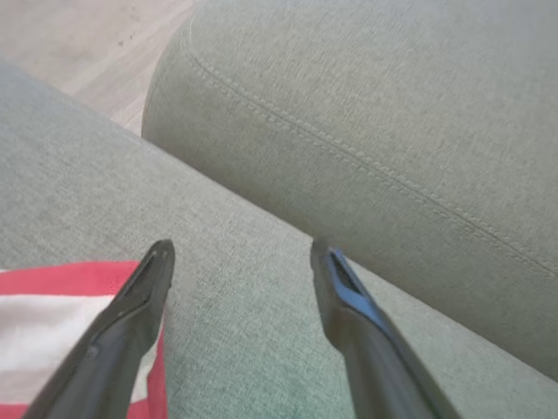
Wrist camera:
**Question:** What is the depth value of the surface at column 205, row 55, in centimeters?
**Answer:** The depth of the surface at column 205, row 55 is 28.5 cm.

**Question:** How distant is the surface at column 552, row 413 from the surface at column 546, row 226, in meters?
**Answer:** Straight-line distance, the surface at column 546, row 226 to the surface at column 552, row 413: 0.141 m.

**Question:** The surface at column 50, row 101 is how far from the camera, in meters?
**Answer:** The depth of the surface at column 50, row 101 is 0.190 m.

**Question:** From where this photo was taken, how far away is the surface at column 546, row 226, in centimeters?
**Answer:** From the lens, the surface at column 546, row 226 is about 26.5 cm away.

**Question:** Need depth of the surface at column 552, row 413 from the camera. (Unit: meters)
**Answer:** The camera sees the surface at column 552, row 413 at a depth of 0.172 m.

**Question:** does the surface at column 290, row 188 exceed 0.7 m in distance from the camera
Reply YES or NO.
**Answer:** NO.

